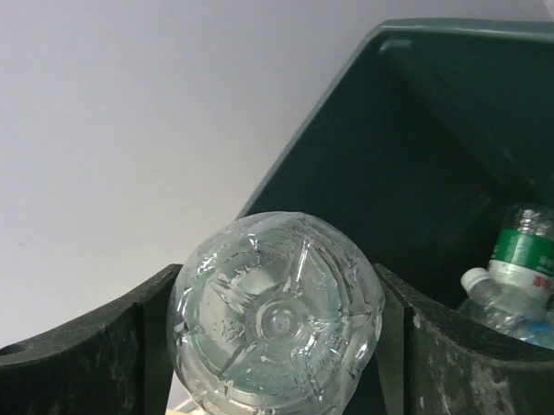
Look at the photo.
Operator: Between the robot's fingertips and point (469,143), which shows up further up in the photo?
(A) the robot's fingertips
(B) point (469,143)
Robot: (B) point (469,143)
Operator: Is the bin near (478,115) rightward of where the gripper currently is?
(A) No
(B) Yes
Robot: (B) Yes
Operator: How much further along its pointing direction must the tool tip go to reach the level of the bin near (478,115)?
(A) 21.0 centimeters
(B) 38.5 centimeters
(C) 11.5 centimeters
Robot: (A) 21.0 centimeters
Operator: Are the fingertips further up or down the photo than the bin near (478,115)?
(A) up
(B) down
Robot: (B) down
